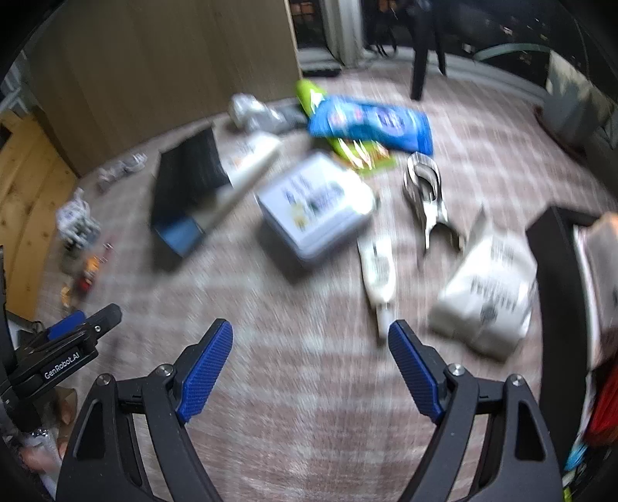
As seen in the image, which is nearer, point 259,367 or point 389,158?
point 259,367

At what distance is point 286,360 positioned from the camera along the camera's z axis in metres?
0.144

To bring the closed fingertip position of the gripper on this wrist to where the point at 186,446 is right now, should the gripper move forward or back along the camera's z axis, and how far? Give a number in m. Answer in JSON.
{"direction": "back", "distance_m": 0.088}

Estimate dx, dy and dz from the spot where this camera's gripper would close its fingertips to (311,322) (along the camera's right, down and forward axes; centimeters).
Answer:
(0.0, 0.5, 2.1)

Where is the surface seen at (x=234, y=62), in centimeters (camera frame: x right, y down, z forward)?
(-9.3, -24.5, 21.1)

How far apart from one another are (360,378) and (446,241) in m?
0.115

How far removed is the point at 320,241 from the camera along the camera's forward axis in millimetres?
149

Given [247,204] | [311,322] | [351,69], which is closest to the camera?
[311,322]

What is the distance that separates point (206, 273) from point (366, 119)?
0.195 metres

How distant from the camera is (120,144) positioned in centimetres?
29.3

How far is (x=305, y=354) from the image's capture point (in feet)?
0.470

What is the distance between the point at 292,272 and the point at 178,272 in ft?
0.334

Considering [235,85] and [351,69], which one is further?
[351,69]

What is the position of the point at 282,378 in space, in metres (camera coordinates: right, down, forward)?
(-0.017, 0.078, 0.139)

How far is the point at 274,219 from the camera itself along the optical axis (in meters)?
0.159

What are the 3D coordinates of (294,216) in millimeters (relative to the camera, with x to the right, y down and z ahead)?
(-10, -27, 156)

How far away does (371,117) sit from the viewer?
191mm

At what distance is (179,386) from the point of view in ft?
0.209

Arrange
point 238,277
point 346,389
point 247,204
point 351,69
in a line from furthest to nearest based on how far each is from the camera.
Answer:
point 351,69, point 247,204, point 238,277, point 346,389

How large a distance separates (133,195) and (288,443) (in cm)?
32.1

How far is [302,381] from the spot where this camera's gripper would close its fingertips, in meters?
0.043

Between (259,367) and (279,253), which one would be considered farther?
(279,253)

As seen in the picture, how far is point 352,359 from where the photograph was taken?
5.42 inches

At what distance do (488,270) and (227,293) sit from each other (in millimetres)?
186

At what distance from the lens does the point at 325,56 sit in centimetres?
29.1

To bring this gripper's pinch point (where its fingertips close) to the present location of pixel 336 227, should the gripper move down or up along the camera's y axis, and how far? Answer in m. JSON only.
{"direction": "up", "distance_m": 0.056}

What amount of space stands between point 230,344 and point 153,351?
106mm
